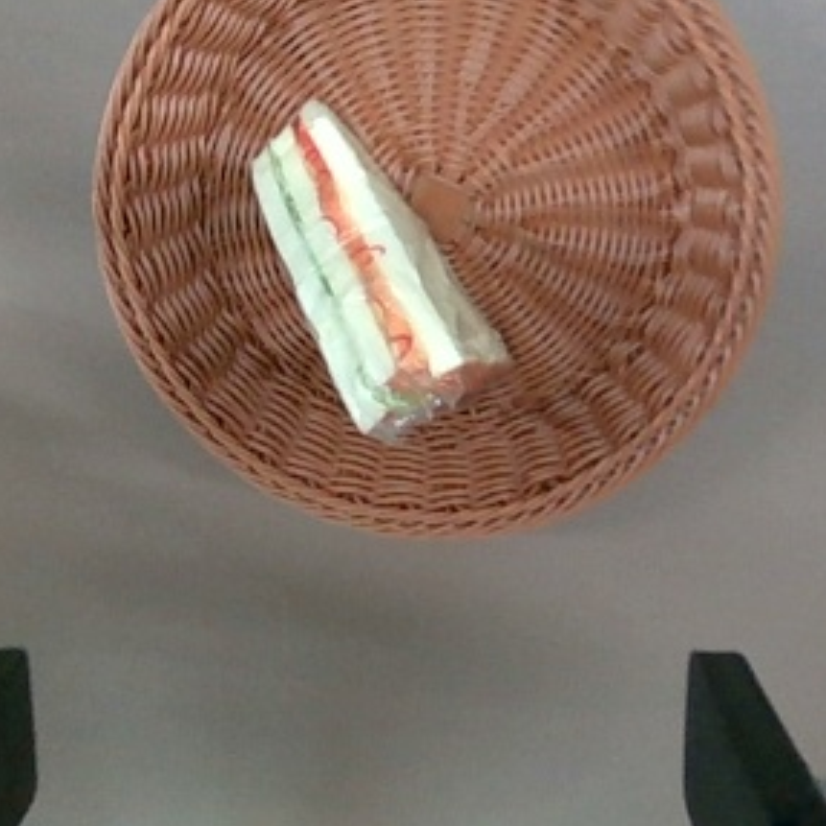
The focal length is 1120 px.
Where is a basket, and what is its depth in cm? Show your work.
Pixel: (602, 70)
Opposite edges: (96, 198), (778, 198)
Size in pixels = 778 − 96 = 682 px
Actual size ≈ 29.1 cm
Depth = focal length × actual size / size in pixels = 1120 × 29.1 / 682 = 47.8 cm
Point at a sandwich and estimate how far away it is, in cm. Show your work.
Pixel: (378, 269)
Opposite edges: (302, 307), (423, 224)
Size in pixels = √((423 − 302)² + (307 − 224)²) = 147 px
Actual size ≈ 6.2 cm
Depth = focal length × actual size / size in pixels = 1120 × 6.2 / 147 = 47.2 cm
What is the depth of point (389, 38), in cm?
49.7
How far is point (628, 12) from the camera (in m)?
0.474
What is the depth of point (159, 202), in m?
0.501
